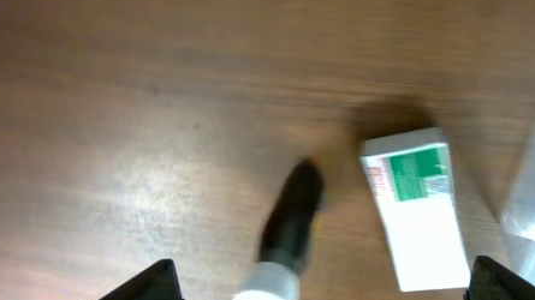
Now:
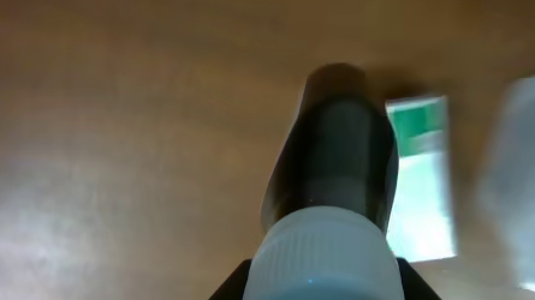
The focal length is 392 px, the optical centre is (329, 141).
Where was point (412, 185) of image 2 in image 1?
[427, 223]
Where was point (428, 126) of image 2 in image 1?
[441, 168]
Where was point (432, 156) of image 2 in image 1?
[441, 197]
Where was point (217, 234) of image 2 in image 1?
[248, 251]
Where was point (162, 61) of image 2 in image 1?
[170, 105]
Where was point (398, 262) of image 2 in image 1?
on the gripper
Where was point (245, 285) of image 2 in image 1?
on the gripper
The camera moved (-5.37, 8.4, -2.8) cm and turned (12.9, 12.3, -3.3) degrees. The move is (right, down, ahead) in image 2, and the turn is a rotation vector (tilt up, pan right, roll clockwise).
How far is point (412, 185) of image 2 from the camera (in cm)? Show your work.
In image 1: (427, 223)
Lens distortion: small
With the camera's turn undone = (427, 223) rotated by (-12.9, -12.3, 3.3) degrees = (337, 321)
Shift in y = 321 - 185 = 136 px
Pixels from centre = 321 - 141 = 180 px
Depth = (focal length * move down - pixels from centre * move ahead) / shift = (392 * 8.4 - 180 * (-2.8)) / 136 = (3292.8 - (-504)) / 136 = 3796.8 / 136 = 27.9 cm
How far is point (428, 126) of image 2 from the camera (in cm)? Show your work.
In image 1: (441, 168)
Lens distortion: small
With the camera's turn undone = (441, 168) rotated by (-12.9, -12.3, 3.3) degrees = (352, 261)
Shift in y = 261 - 126 = 135 px
Pixels from centre = 261 - 141 = 120 px
Depth = (focal length * move down - pixels from centre * move ahead) / shift = (392 * 8.4 - 120 * (-2.8)) / 135 = (3292.8 - (-336)) / 135 = 3628.8 / 135 = 26.9 cm
